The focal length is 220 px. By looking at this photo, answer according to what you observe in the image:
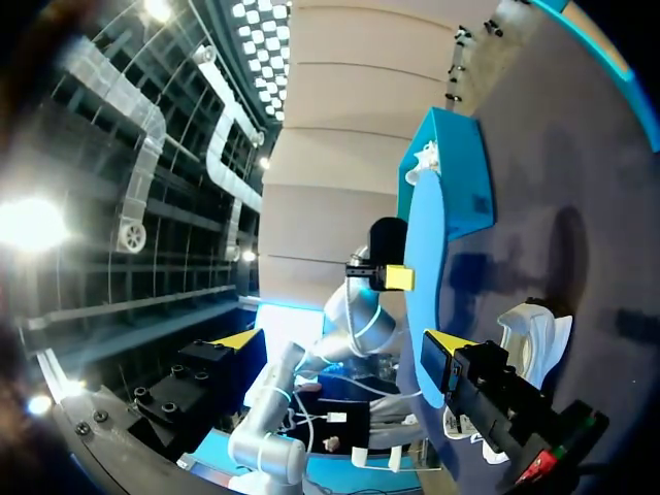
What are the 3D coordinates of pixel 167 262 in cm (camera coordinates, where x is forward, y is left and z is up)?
(339.3, 366.0, -17.6)

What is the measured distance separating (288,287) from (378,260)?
6.114ft

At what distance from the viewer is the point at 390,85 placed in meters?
1.76

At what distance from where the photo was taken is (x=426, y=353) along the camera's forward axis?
0.10 metres

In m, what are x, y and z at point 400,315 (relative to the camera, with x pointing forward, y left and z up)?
(2.092, -0.568, -0.619)

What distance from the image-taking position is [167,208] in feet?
10.17

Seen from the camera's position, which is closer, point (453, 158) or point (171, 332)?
point (453, 158)

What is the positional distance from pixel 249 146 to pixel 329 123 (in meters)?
4.00

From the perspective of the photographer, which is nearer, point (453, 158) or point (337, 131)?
point (453, 158)

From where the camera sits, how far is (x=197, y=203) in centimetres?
394.9

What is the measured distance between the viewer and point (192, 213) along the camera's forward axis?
3848mm

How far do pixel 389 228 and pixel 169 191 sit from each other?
4.53 metres

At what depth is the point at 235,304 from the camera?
17.225 ft

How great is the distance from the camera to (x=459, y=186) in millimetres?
398

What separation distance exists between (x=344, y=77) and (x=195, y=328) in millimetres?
5334

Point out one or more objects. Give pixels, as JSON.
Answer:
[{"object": "shoe", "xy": [531, 334]}]

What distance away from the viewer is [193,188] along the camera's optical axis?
145.13 inches
